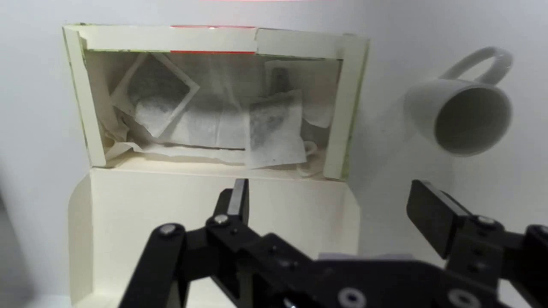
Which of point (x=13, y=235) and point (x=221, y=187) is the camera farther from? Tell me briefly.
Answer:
Probably point (x=13, y=235).
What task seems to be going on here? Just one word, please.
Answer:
Tea-making
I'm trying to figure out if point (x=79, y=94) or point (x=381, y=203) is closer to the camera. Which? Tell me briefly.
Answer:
Point (x=79, y=94), it seems.
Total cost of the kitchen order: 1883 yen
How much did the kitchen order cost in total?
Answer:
The kitchen order cost 1883 yen in total.
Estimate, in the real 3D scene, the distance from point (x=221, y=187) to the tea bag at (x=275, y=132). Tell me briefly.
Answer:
About 87 mm apart.
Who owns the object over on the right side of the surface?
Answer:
Can't tell from the photo.
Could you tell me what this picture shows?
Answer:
A black gripper is above an open cardboard box holding tea bags, with a white mug to the right on a white surface.
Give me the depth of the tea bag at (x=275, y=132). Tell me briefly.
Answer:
Looks like 335 mm.
